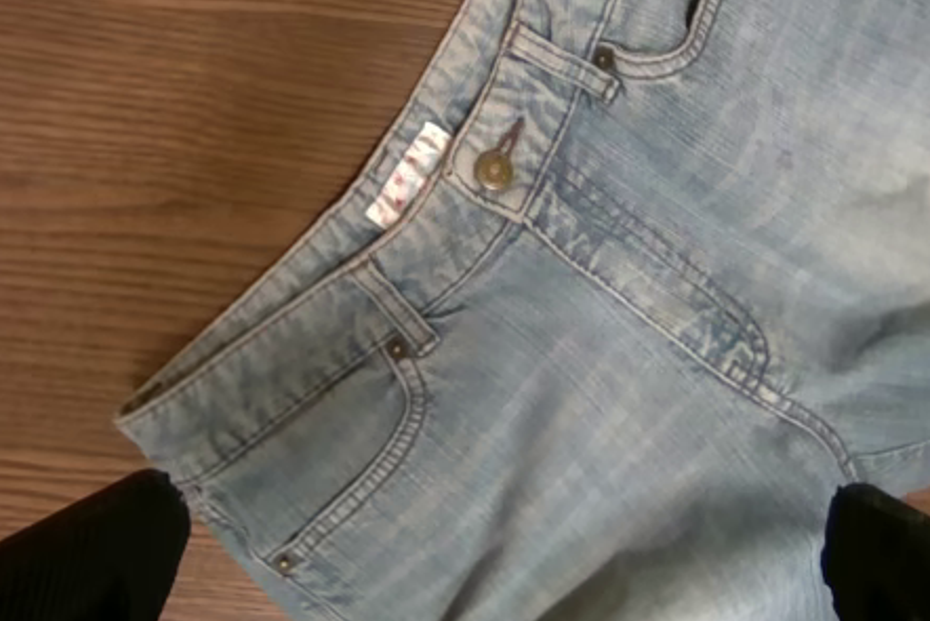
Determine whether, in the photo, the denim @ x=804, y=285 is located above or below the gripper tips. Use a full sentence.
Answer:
In the photo, the denim @ x=804, y=285 is above the gripper tips.
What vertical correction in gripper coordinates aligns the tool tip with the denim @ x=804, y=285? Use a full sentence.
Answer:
The gripper's vertical error to the denim @ x=804, y=285, expressed in its own frame, is 0.082 m down.
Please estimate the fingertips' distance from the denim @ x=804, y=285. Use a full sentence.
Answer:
Measured from the fingertips, the denim @ x=804, y=285 is 0.282 m away.
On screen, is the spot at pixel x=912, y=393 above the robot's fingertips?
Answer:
Yes.
